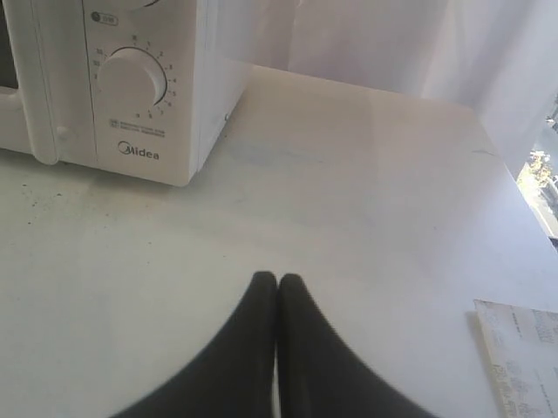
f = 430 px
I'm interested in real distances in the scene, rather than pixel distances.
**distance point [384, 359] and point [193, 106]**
Approximately 9 inches.

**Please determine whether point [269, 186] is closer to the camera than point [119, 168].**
no

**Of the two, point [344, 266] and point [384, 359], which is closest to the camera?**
Point [384, 359], I think.

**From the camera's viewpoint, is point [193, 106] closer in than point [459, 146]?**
yes

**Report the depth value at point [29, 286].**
12 inches.

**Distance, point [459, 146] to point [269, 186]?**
They're about 12 inches apart.

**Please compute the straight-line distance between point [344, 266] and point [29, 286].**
Roughly 9 inches in a straight line.

